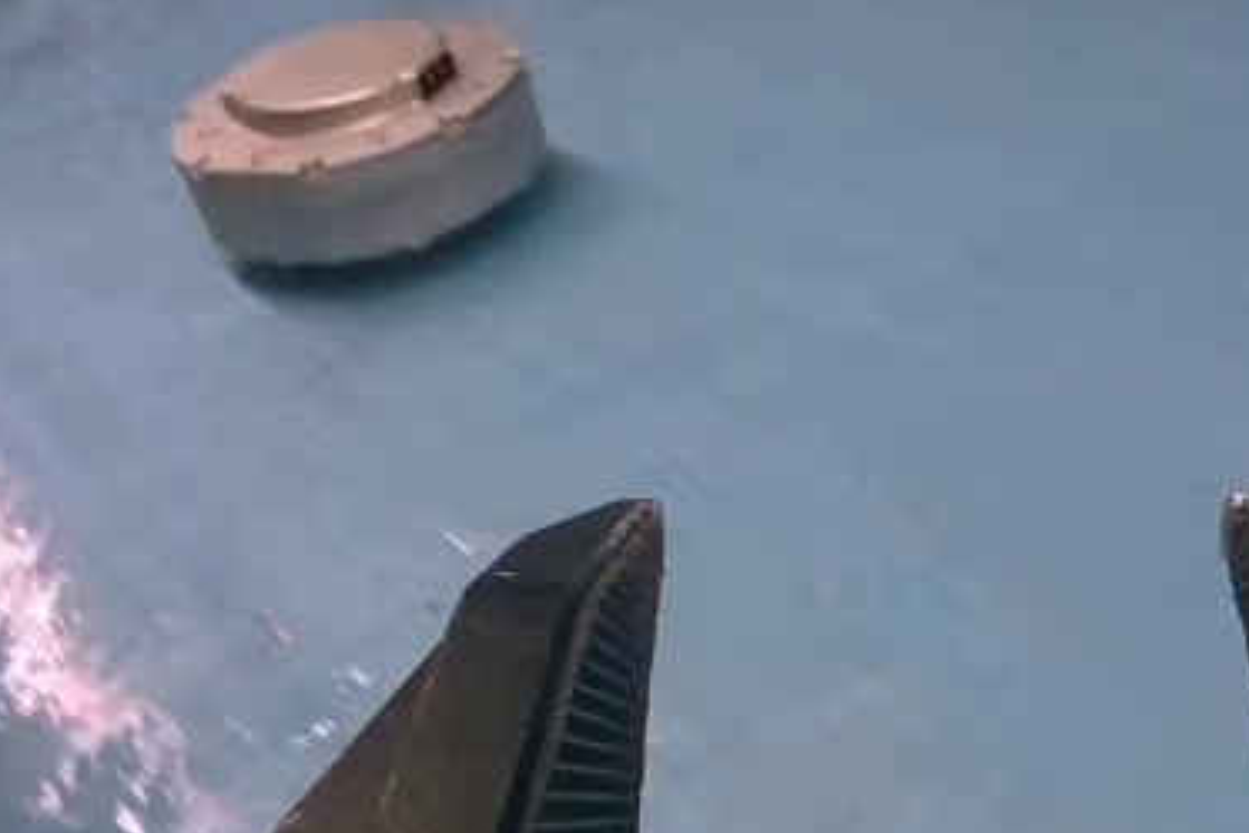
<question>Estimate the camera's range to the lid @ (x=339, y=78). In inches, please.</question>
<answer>About 15.1 inches.</answer>
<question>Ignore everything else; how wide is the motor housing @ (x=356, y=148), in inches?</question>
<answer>Probably around 4.0 inches.</answer>
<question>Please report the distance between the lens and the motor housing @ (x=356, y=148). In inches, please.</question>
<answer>The depth is 14.5 inches.</answer>
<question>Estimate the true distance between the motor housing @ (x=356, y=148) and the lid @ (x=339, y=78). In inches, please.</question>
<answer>It's about 1.2 inches.</answer>
